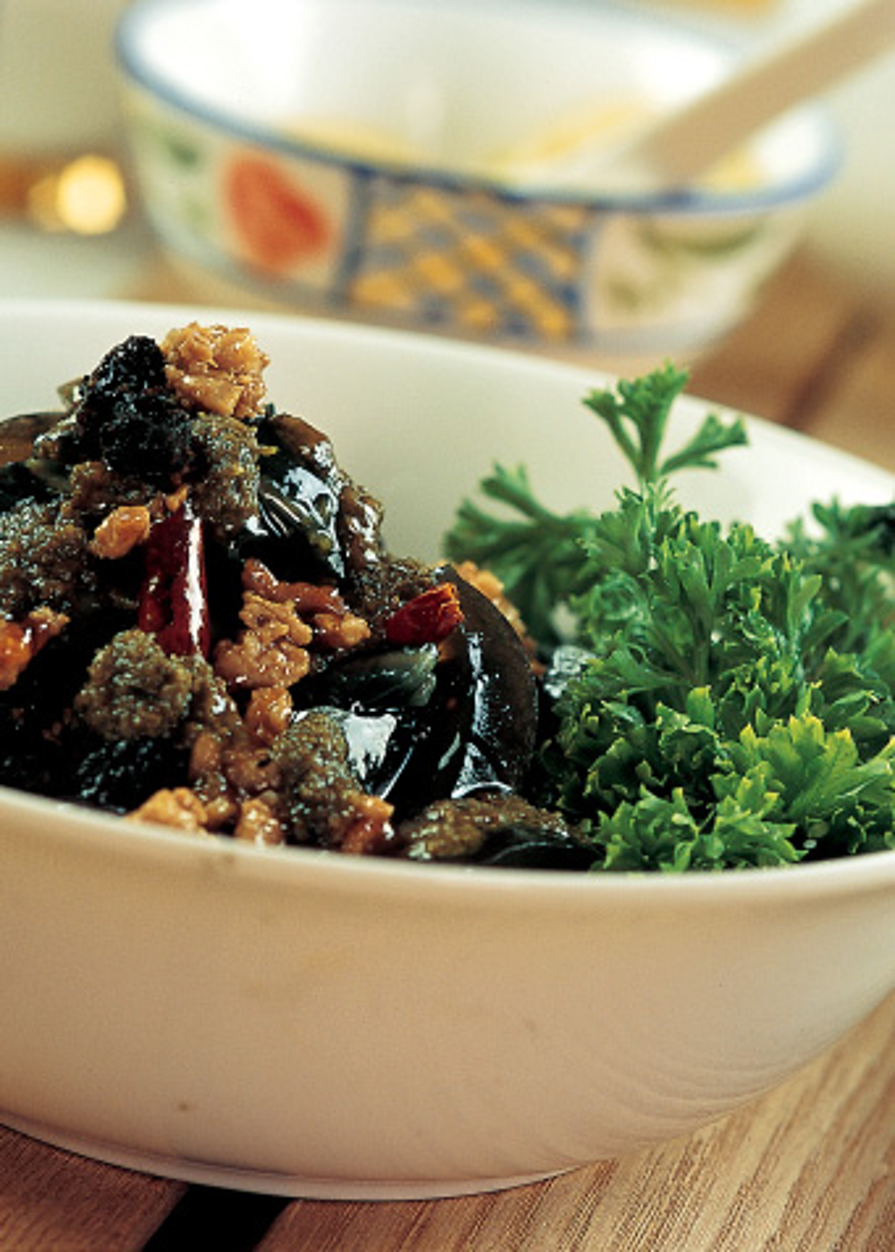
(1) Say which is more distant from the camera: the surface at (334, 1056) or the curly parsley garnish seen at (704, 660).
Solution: curly parsley garnish seen at (704, 660)
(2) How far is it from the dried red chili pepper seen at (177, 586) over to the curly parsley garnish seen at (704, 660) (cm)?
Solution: 9.9
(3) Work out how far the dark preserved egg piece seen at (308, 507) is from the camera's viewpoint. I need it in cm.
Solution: 47.6
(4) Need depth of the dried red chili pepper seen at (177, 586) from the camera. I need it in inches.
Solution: 17.9
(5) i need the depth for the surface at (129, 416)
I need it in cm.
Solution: 45.7
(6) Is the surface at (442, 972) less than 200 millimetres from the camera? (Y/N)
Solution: N
